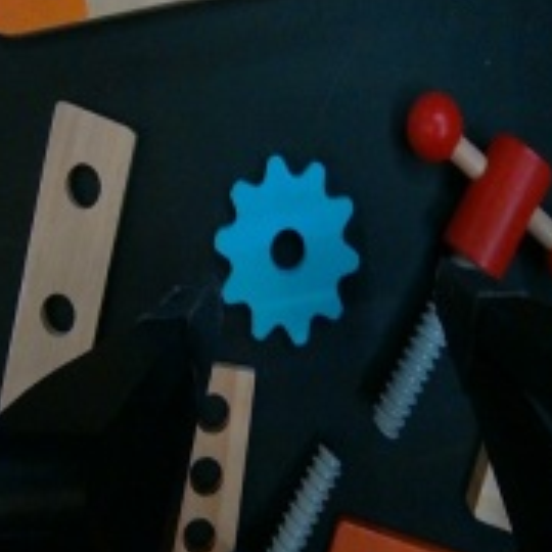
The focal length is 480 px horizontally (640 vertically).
Does point (302, 136) sit beyond the 110 millimeters mark from the camera?
yes
Let me know the depth of point (305, 507). I need it in millimeters. Reply in plain English.
The camera is 192 millimeters from point (305, 507).
Could you work out the distance between point (341, 513) and point (467, 501) (millimeters)? Reply in plain English.
They're about 54 millimeters apart.
I want to know how far point (341, 513) is from the camera. I need it in millimeters. Reply in plain English.
206 millimeters.
Let me know the depth of point (19, 127). I need it in millimeters. Reply in plain English.
Estimated at 180 millimeters.
please estimate depth for point (467, 501)
I need it in millimeters. Reply in plain English.
It's roughly 205 millimeters from the lens.
Depth reading at point (219, 228) (millimeters)? Reply in plain English.
It's roughly 188 millimeters from the lens.
What's the range from the camera to point (406, 470) (millimeters)? Reply in plain English.
204 millimeters from the camera.
